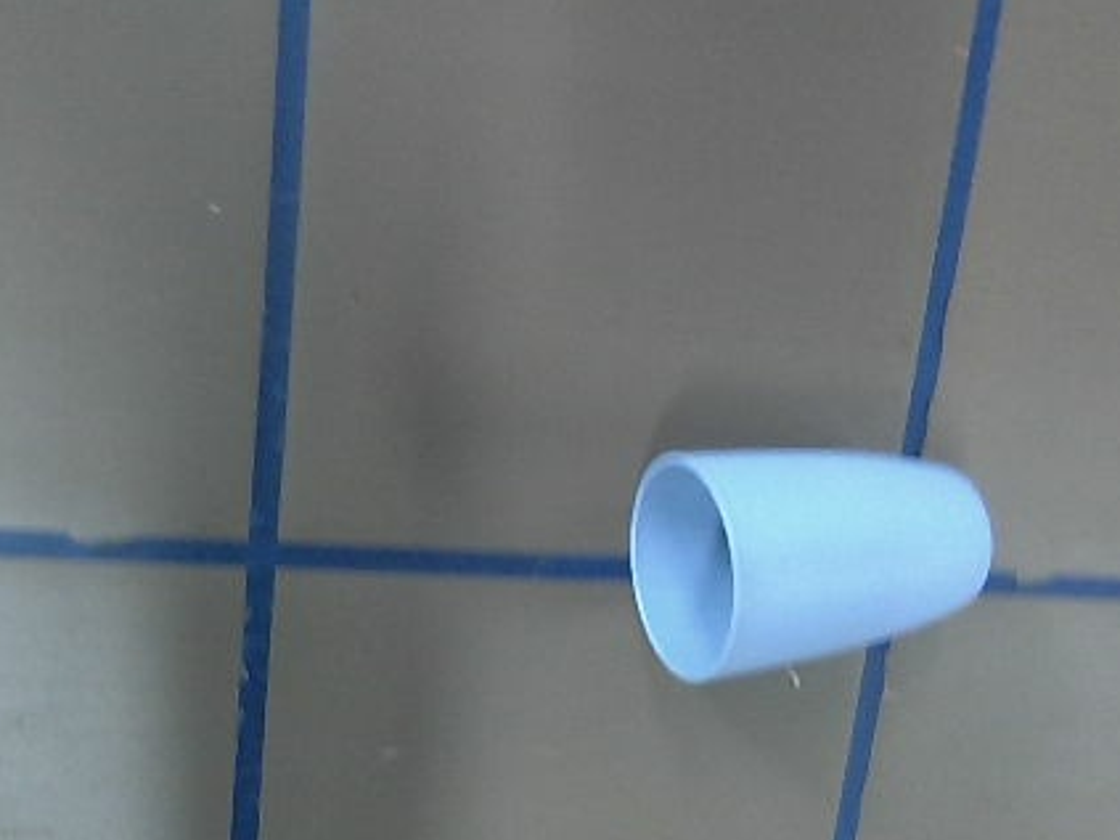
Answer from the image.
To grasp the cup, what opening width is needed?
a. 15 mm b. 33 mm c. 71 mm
c
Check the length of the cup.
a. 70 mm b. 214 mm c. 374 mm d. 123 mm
d
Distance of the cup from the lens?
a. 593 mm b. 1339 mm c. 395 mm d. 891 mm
c
